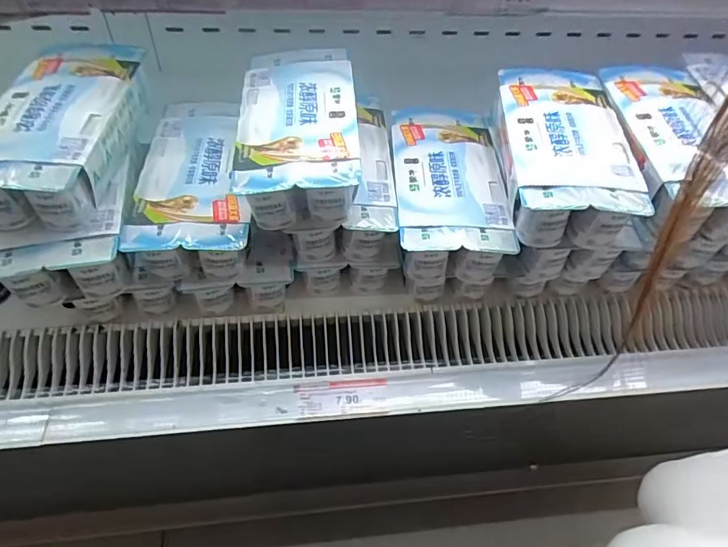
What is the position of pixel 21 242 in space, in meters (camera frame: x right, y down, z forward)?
(-0.331, -0.030, 0.480)

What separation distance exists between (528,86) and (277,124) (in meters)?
0.310

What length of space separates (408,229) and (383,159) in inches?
4.37

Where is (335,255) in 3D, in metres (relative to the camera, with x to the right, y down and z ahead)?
(-0.032, -0.021, 0.555)

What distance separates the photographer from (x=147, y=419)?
515mm

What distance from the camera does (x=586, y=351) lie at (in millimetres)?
623

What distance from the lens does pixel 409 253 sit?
52.3 cm

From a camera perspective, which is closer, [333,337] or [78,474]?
[333,337]

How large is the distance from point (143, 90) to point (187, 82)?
401 millimetres

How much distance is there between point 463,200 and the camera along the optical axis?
1.831 ft

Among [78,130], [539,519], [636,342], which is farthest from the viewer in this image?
[539,519]

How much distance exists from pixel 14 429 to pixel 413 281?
17.22 inches

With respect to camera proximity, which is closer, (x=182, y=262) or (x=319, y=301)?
(x=182, y=262)

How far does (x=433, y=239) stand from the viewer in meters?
0.521

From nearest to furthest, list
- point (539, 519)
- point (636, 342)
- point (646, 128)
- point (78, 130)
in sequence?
point (78, 130), point (646, 128), point (636, 342), point (539, 519)

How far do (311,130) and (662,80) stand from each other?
0.449 metres

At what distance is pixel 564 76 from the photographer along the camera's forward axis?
605 millimetres

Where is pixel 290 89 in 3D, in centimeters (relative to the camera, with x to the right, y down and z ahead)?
(-8.4, -20.8, 56.2)

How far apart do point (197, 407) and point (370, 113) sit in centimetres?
41.4

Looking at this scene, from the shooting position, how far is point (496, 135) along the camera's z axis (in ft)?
2.111

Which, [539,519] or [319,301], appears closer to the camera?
[319,301]

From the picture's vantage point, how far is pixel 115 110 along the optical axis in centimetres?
52.2

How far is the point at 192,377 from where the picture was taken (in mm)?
546
